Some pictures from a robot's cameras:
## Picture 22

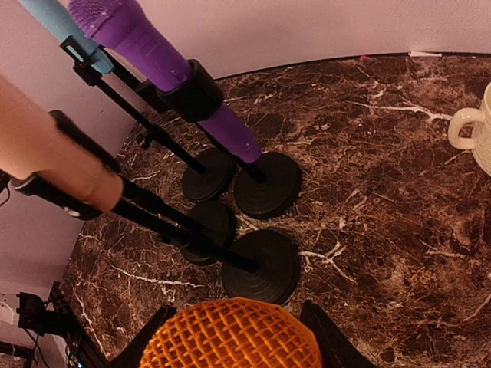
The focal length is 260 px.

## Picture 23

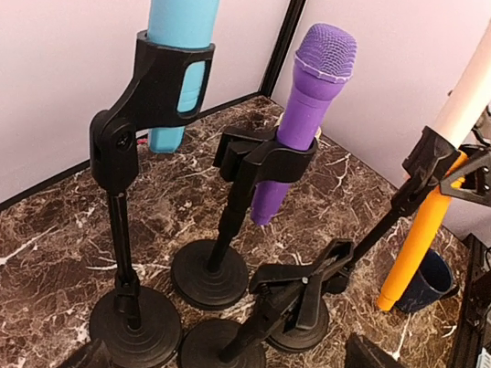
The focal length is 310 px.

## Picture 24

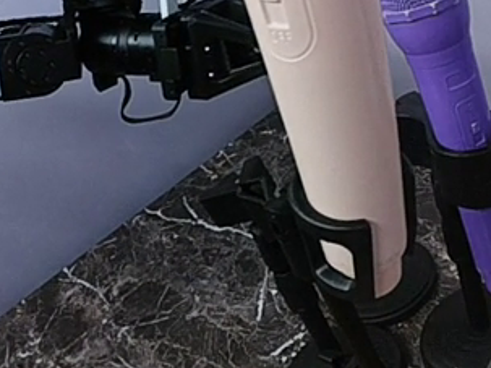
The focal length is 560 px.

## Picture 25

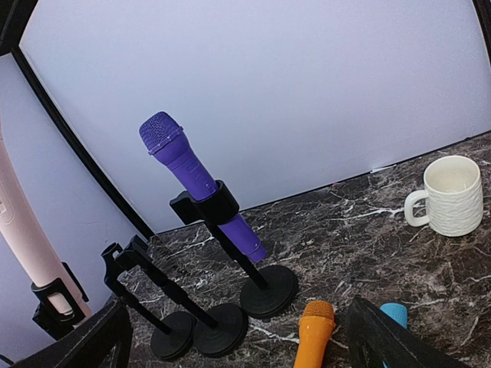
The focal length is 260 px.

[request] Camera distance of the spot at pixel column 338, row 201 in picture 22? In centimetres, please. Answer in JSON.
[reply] {"estimate_cm": 32.6}
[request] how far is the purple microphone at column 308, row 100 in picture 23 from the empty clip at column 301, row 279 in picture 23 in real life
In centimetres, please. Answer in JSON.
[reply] {"estimate_cm": 13.8}
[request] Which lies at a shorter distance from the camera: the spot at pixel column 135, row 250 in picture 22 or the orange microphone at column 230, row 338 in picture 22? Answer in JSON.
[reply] {"estimate": "orange microphone at column 230, row 338 in picture 22"}
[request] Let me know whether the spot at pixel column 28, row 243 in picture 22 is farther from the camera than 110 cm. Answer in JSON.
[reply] {"estimate": false}
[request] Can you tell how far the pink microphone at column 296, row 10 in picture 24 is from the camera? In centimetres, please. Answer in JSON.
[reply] {"estimate_cm": 11.9}
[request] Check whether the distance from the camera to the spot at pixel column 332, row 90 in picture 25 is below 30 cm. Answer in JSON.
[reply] {"estimate": false}
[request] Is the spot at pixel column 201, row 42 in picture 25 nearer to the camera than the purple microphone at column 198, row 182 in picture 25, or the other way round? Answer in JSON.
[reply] {"estimate": "purple microphone at column 198, row 182 in picture 25"}
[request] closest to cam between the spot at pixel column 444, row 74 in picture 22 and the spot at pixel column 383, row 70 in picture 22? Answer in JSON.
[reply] {"estimate": "spot at pixel column 444, row 74 in picture 22"}
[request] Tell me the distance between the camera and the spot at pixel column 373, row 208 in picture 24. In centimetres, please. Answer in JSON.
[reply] {"estimate_cm": 16.7}
